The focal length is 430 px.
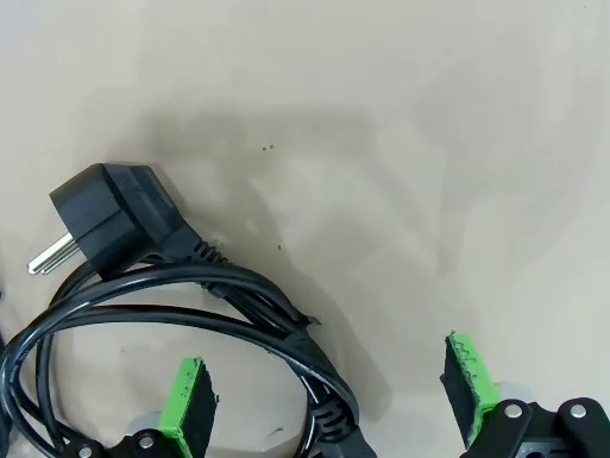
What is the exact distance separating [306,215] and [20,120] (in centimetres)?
11.6

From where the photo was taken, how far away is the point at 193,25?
0.135 meters

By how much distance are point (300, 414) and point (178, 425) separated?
0.094 m

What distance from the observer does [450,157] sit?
15.7 centimetres

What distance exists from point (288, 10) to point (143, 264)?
0.328 feet

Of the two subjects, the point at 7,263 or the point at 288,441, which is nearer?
the point at 7,263

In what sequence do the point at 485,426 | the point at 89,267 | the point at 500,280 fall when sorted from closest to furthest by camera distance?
the point at 485,426 < the point at 89,267 < the point at 500,280

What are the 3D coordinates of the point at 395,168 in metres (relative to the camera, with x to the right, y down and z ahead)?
(0.033, -0.022, 0.156)

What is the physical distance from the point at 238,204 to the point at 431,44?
0.302 feet

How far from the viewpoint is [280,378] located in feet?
0.570

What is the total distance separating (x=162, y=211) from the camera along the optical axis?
12.9 centimetres

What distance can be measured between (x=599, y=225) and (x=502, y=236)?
5.8 centimetres

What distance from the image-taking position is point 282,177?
153 mm

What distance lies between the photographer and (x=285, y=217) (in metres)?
0.156

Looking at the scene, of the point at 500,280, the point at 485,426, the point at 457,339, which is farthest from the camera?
the point at 500,280

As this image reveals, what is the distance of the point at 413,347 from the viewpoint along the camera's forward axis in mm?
177

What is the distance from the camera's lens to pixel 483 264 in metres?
0.170

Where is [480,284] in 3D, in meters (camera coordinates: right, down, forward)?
(0.075, 0.024, 0.172)

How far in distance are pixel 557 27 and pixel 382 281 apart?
132 millimetres

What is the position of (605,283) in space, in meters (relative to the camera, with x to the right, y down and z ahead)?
(0.153, 0.028, 0.182)

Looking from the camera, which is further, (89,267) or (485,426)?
(89,267)

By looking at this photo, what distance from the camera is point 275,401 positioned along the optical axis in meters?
0.177

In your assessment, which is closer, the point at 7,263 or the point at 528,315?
the point at 7,263
